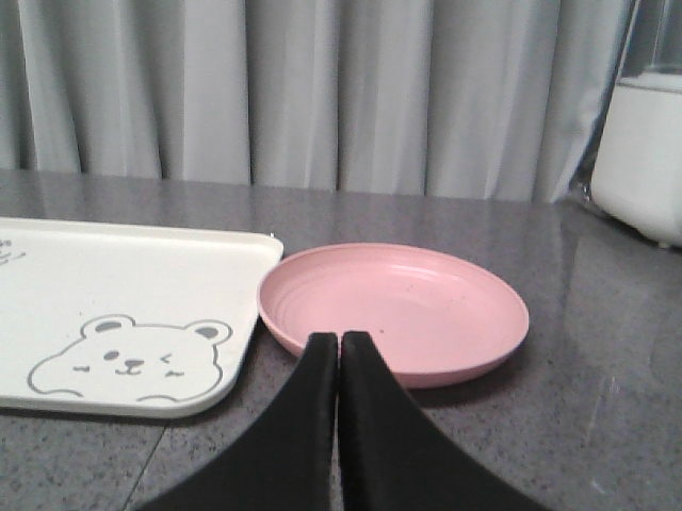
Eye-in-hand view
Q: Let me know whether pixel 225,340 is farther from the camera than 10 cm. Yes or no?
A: yes
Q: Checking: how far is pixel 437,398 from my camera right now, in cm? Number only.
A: 32.5
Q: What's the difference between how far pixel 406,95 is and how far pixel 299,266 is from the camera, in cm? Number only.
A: 27.4
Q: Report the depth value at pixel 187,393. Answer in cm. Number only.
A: 31.2
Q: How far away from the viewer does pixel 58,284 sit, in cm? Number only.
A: 43.6
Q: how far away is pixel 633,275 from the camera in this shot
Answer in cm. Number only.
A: 52.9
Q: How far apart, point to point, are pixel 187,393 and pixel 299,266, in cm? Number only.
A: 16.2
